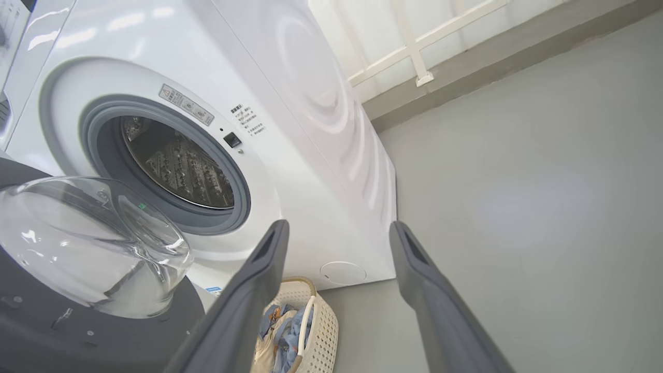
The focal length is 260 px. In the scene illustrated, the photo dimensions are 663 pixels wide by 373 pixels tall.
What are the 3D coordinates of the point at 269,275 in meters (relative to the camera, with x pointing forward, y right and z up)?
(0.079, -0.019, -0.028)

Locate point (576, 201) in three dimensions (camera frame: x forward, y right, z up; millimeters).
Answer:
(472, 472, -31)

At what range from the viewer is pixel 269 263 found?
0.080 metres

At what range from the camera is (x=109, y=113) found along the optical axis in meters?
0.394

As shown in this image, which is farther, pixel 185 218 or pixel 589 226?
pixel 185 218

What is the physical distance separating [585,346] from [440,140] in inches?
24.77

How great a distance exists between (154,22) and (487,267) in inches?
25.40

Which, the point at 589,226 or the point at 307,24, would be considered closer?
the point at 589,226

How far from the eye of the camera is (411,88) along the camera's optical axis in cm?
106.5

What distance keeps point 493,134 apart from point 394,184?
31.4cm

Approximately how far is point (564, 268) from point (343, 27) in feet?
3.377

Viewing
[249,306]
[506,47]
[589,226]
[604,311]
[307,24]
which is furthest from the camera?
[506,47]

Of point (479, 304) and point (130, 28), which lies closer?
point (130, 28)

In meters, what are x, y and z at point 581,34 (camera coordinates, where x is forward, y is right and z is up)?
(0.762, 0.801, 0.480)

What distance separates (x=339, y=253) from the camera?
0.524m

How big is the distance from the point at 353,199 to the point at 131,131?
0.496 meters

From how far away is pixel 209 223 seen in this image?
0.579m

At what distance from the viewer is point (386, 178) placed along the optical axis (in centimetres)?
70.5

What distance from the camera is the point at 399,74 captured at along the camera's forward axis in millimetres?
1104

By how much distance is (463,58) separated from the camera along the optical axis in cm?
101.8

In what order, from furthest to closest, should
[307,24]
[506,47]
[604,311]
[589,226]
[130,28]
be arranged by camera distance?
1. [506,47]
2. [307,24]
3. [589,226]
4. [604,311]
5. [130,28]

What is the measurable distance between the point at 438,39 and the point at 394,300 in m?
0.944

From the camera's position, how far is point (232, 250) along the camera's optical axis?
0.610 metres
